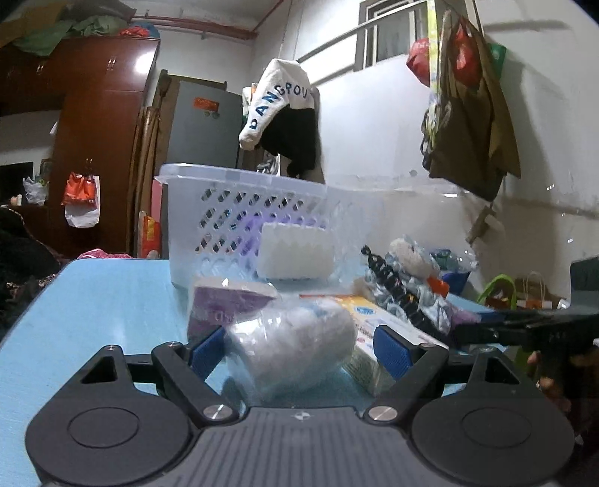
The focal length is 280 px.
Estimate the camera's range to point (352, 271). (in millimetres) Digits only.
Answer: 378
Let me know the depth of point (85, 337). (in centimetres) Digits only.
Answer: 14.9
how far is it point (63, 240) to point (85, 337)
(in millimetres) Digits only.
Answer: 2442
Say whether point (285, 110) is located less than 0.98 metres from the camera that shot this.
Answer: no
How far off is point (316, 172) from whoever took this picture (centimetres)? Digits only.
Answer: 154.1
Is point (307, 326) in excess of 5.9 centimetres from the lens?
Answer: yes
